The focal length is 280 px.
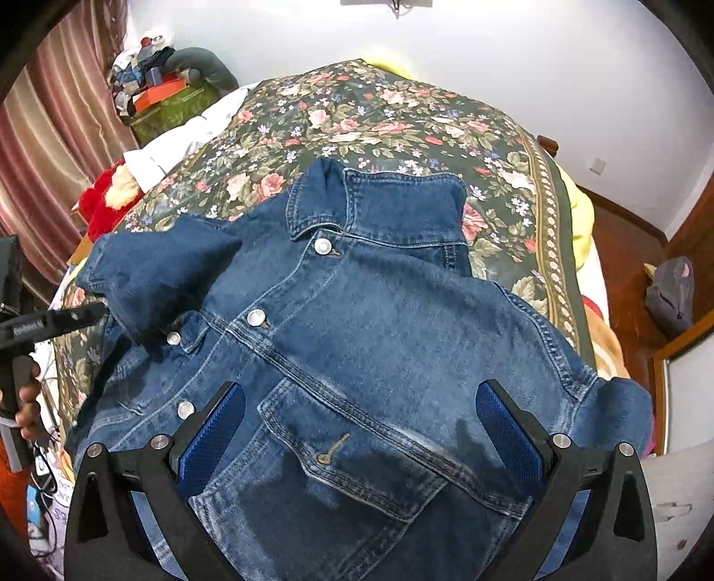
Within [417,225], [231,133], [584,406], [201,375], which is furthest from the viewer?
[231,133]

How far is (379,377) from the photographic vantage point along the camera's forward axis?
0.187 meters

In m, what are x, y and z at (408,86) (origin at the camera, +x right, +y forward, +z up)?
(0.116, 0.501, 0.511)

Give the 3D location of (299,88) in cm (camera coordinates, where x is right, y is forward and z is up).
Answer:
(-14.8, 51.1, 52.0)

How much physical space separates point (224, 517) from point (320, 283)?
0.681 feet

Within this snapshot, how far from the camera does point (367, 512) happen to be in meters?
0.131

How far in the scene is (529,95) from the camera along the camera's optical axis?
33.62 inches

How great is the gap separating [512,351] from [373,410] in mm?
109

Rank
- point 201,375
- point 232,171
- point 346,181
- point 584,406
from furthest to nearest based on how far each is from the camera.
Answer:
point 232,171
point 346,181
point 201,375
point 584,406

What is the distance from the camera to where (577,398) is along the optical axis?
0.146m

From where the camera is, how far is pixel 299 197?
27.6 cm

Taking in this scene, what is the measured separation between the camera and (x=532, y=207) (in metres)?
0.290

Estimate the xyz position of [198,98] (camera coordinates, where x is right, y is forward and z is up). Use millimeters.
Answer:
(-935, 1051, 1176)

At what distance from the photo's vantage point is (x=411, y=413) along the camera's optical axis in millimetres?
169

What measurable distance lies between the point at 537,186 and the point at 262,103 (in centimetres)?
61.5

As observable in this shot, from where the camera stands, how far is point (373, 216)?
260 mm

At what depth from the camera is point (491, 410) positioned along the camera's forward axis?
93mm

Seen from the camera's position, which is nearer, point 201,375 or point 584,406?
point 584,406

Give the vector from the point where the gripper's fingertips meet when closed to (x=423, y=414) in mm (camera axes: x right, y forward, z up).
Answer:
(41, 39, -38)

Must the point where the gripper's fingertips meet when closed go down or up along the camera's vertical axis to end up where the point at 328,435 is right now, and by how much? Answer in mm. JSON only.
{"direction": "down", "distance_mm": 51}

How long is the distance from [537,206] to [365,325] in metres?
0.280

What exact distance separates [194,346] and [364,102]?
1.897 ft

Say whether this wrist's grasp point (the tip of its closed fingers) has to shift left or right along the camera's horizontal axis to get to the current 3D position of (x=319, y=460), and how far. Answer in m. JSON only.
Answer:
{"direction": "left", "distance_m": 0.027}

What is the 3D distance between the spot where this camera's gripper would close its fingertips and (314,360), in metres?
0.078

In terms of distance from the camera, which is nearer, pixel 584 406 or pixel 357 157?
pixel 584 406

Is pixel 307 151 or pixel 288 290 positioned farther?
pixel 307 151

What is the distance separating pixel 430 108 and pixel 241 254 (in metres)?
0.479
